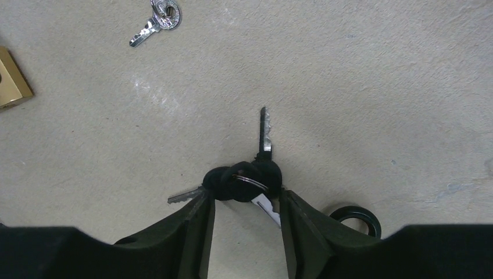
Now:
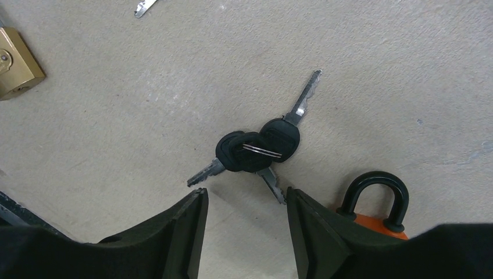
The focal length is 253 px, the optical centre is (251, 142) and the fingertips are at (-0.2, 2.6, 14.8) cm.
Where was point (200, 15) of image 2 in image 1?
[193, 51]
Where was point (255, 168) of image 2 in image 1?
[243, 198]
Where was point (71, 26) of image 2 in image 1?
[64, 49]
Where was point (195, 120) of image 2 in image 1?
[183, 147]
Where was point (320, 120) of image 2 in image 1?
[303, 155]
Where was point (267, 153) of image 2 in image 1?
[256, 183]
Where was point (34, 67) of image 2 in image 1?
[22, 86]
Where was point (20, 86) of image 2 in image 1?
[7, 104]
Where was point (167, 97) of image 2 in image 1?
[157, 124]
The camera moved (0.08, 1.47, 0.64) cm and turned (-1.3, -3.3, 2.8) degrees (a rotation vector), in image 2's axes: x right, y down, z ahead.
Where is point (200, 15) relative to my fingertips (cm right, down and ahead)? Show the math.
In image 1: (193, 51)
Lens distortion: small
With the camera's turn undone = (193, 51) rotated by (1.3, 3.3, -2.8) degrees = (203, 48)
Shift in y = 48 - 15 = 33 px
Pixels from centre = 48 - 142 = -94 px
Depth = (focal length * move down - pixels from centre * move ahead) / shift = (253 * 1.47 - (-94) * 0.64) / 33 = (371.91 - (-60.16)) / 33 = 432.07 / 33 = 13.1 cm
Right of the camera = (x - centre x) * depth / focal length = (200 - 251) * 13.1 / 253 = -2.6 cm
Down from the camera = (y - centre y) * depth / focal length = (15 - 142) * 13.1 / 253 = -6.6 cm
From the fingertips = (right, down, depth) - fingertips = (-2.6, -6.6, 13.1) - (-0.2, 2.6, 14.8) = (-2.4, -9.2, -1.7) cm
Between the fingers? no
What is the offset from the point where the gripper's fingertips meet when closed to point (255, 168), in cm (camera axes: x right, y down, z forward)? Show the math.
In image 1: (243, 198)
Lens distortion: small
With the camera's turn undone = (243, 198) rotated by (1.3, 3.3, -2.8) degrees = (260, 192)
Shift in y = 192 - 168 = 24 px
Pixels from centre = 192 - 142 = 50 px
Depth = (focal length * move down - pixels from centre * move ahead) / shift = (253 * 1.47 - 50 * 0.64) / 24 = (371.91 - 32) / 24 = 339.91 / 24 = 14.2 cm
Right of the camera = (x - centre x) * depth / focal length = (255 - 251) * 14.2 / 253 = 0.2 cm
Down from the camera = (y - centre y) * depth / focal length = (168 - 142) * 14.2 / 253 = 1.5 cm
From the fingertips = (right, down, depth) - fingertips = (0.2, 1.5, 14.2) - (-0.2, 2.6, 14.8) = (0.4, -1.1, -0.6) cm
Between the fingers? maybe
